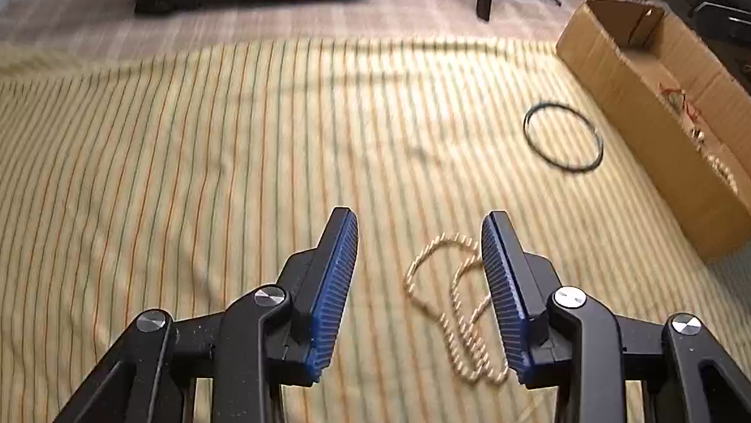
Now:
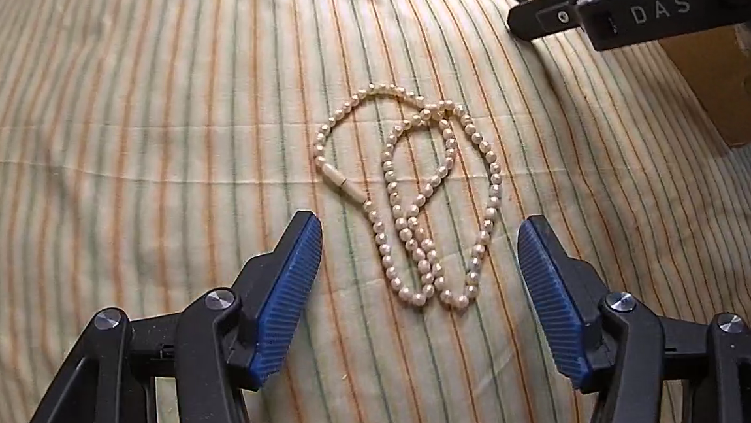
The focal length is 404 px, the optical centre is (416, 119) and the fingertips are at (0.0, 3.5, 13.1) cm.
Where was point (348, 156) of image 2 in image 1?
[428, 286]
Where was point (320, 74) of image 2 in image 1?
[406, 226]
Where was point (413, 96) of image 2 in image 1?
[471, 243]
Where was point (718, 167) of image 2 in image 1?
[692, 280]
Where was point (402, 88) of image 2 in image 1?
[463, 237]
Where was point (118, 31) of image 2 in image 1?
[239, 173]
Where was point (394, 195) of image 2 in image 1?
[459, 311]
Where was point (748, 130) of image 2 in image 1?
[720, 250]
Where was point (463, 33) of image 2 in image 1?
[504, 193]
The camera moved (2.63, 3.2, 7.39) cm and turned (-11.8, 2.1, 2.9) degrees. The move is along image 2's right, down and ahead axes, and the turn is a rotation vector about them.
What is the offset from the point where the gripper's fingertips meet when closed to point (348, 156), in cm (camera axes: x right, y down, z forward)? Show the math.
In image 1: (428, 286)
Lens distortion: small
Without the rotation = (428, 286) rotated by (11.8, -2.1, -2.9) degrees = (419, 195)
Parallax in x = 419 - 348 = 71 px
Pixels from centre = 419 - 416 = 3 px
Depth = (focal length · move right - pixels from centre · move ahead) / parallax = (404 · 2.63 - 3 · 7.39) / 71 = (1062.52 - 22.17) / 71 = 1040.35 / 71 = 14.7 cm
Right of the camera = (x - centre x) · depth / focal length = (348 - 416) · 14.7 / 404 = -2.5 cm
Down from the camera = (y - centre y) · depth / focal length = (156 - 119) · 14.7 / 404 = 1.3 cm
From the fingertips = (right, down, depth) - fingertips = (-2.5, 1.3, 14.7) - (0.0, 3.5, 13.1) = (-2.5, -2.2, 1.6) cm
If I closed now, would that point be between the fingertips? no
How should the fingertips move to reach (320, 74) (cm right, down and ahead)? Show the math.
In image 1: (406, 226)
Lens distortion: small
Without the rotation = (406, 226) rotated by (11.8, -2.1, -2.9) degrees = (395, 141)
Parallax in x = 395 - 320 = 75 px
Pixels from centre = 395 - 416 = -21 px
Depth = (focal length · move right - pixels from centre · move ahead) / parallax = (404 · 2.63 - (-21) · 7.39) / 75 = (1062.52 - (-155.19)) / 75 = 1217.71 / 75 = 16.2 cm
Right of the camera = (x - centre x) · depth / focal length = (320 - 416) · 16.2 / 404 = -3.8 cm
Down from the camera = (y - centre y) · depth / focal length = (74 - 119) · 16.2 / 404 = -1.8 cm
From the fingertips = (right, down, depth) - fingertips = (-3.8, -1.8, 16.2) - (0.0, 3.5, 13.1) = (-3.8, -5.3, 3.1) cm
If I closed now, would that point be between the fingertips? no
